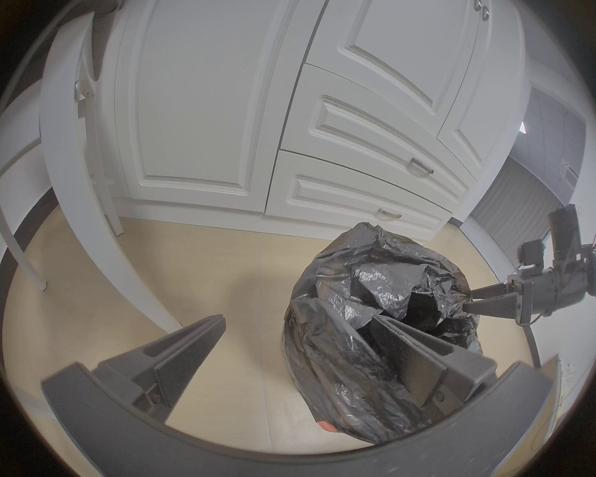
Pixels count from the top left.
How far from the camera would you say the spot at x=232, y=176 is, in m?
0.353 m, roughly.

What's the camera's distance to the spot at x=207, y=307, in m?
Roughly 0.302 m.

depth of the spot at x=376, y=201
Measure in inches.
The spot at x=376, y=201 sits about 18.1 in away.

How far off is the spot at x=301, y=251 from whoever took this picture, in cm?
Somewhere near 50.0 cm.

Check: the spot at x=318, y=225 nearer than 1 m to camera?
yep

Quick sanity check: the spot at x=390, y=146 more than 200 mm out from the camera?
yep

